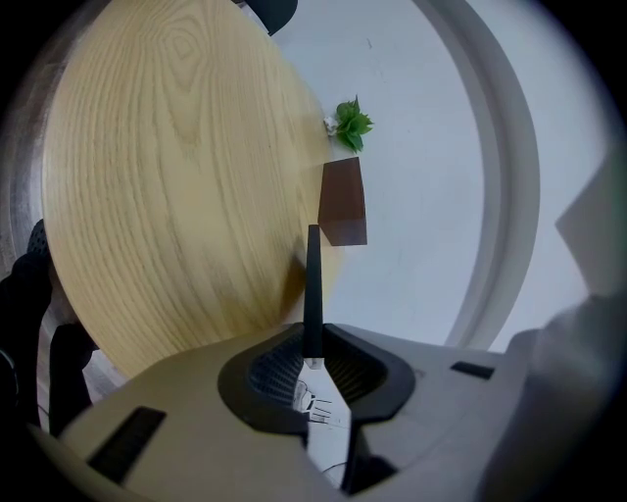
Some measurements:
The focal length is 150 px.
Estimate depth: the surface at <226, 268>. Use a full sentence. Along the camera's viewing axis, the surface at <226, 268> is 10.6 cm out.
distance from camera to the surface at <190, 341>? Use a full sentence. Seen from the camera, the surface at <190, 341> lies at a depth of 7.0 cm.
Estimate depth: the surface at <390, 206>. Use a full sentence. From where the picture was taken, the surface at <390, 206> is about 52.1 cm away.
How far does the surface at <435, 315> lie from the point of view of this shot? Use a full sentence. From where the picture was taken, the surface at <435, 315> is about 60.4 cm away.
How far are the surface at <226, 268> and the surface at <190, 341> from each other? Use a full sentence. The distance separating the surface at <226, 268> and the surface at <190, 341> is roughly 5.9 cm.
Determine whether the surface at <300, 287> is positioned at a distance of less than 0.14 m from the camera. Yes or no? No.
